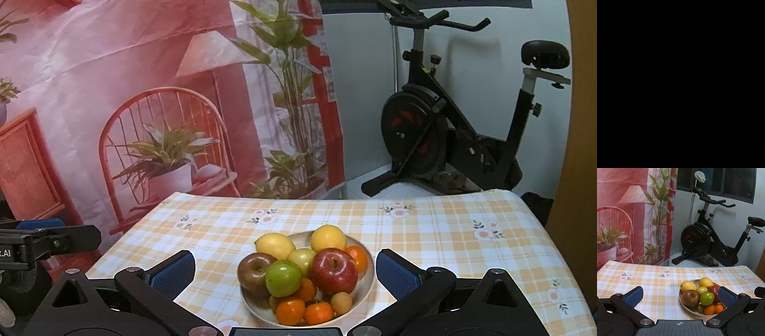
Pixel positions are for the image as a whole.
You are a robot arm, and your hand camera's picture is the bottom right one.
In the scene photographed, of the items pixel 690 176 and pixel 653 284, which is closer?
pixel 653 284

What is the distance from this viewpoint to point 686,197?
159.3cm

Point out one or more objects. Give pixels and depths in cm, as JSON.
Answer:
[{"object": "beige plate", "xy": [690, 309], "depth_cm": 36.2}, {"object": "red printed backdrop", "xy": [604, 216], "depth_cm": 51.0}, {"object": "exercise bike", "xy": [713, 241], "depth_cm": 139.7}, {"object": "brownish apple", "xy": [690, 298], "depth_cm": 34.7}]

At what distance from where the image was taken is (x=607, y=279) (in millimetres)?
448

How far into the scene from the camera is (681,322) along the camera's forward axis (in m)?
0.058

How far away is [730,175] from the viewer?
4.331ft

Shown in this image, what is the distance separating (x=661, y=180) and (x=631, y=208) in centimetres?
35.9

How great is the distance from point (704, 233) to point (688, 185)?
3.121 ft

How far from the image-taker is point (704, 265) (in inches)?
63.73

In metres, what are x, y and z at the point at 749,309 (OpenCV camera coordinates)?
(0.057, 0.046, 0.076)

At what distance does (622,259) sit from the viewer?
2.344 ft

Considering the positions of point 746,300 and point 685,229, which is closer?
point 746,300

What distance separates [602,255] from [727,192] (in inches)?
66.40

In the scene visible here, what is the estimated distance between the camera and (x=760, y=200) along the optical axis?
108.2cm

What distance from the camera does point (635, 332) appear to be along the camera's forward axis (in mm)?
48

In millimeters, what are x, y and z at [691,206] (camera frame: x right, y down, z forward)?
(156, -712, 1720)

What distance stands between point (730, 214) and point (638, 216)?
3.893ft

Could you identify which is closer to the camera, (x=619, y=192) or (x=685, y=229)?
(x=619, y=192)
